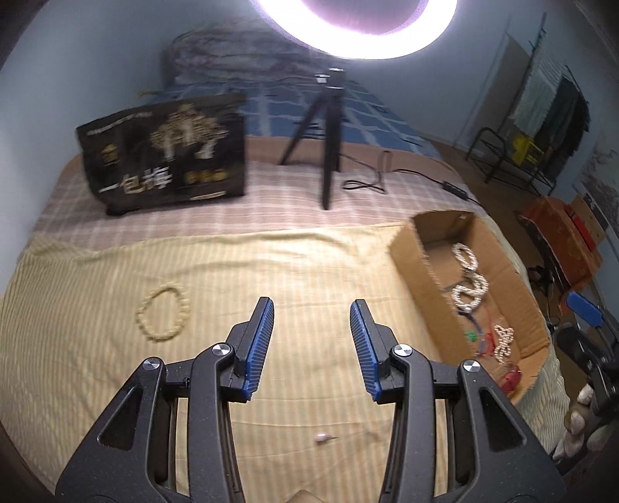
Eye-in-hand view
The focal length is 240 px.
depth at the small pale bead at <321, 438> = 156 millimeters
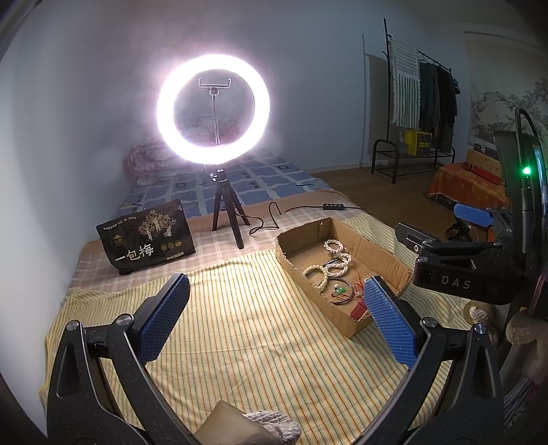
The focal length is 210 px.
depth at the dark glossy snack bag at <147, 236> = 445 millimeters
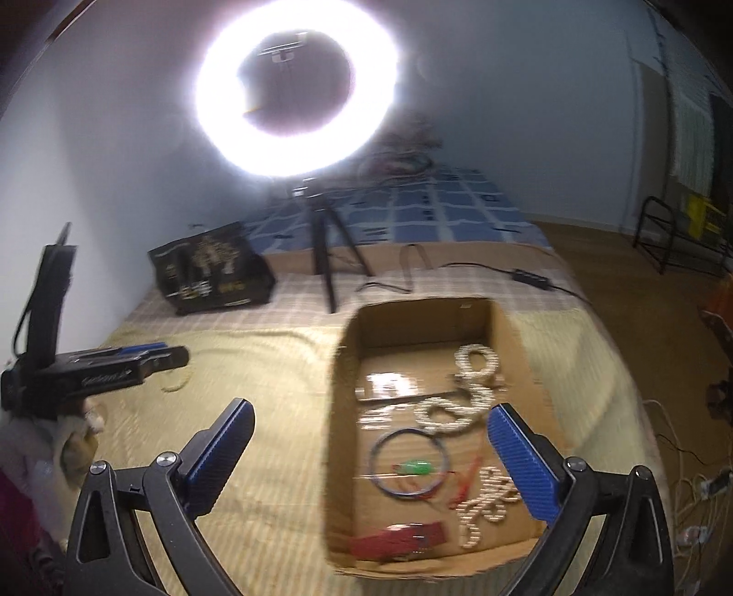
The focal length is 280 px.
depth at the cardboard box at <341, 413> = 237 millimeters
